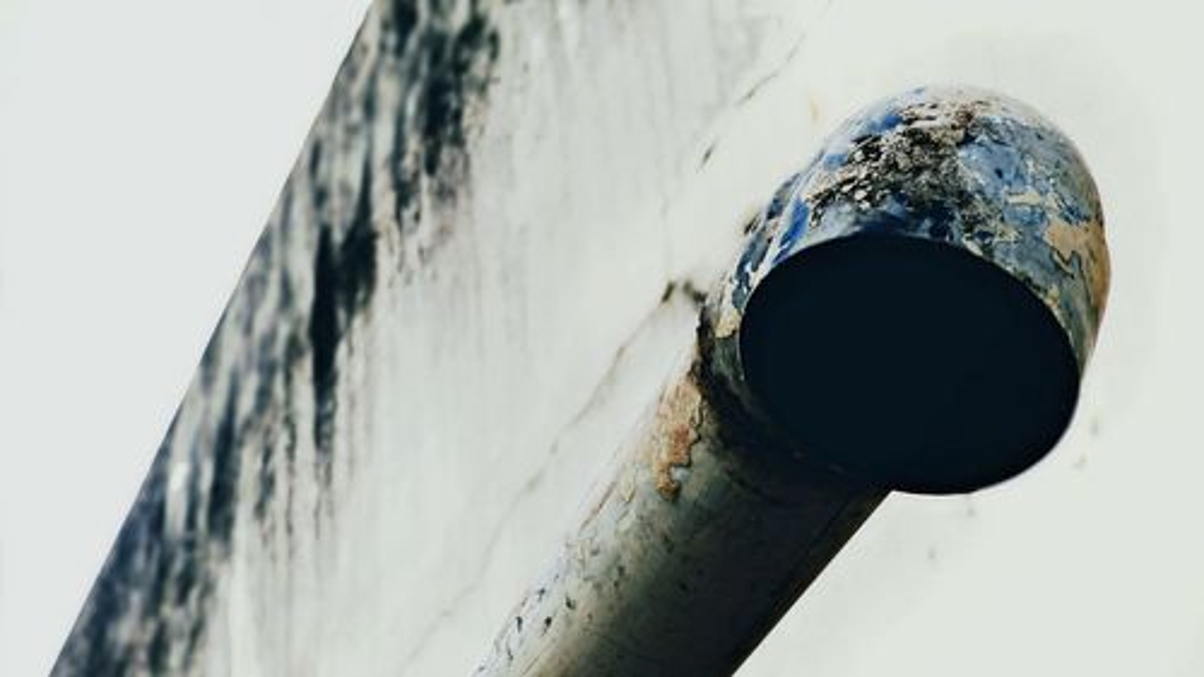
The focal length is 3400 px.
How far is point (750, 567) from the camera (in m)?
1.21
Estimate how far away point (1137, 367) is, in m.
1.50
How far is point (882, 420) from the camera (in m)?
1.08
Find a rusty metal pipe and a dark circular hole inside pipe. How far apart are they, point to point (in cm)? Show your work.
Rusty metal pipe: at (834, 384), depth ≈ 108.3 cm
Dark circular hole inside pipe: at (909, 362), depth ≈ 106.7 cm
Difference across the image ≈ 2.3 cm
Depth difference = 108.3 - 106.7 = 1.6 cm
Straight-line distance = √(difference across the image² + depth difference²) = √(2.3² + 1.6²) = 2.8 cm
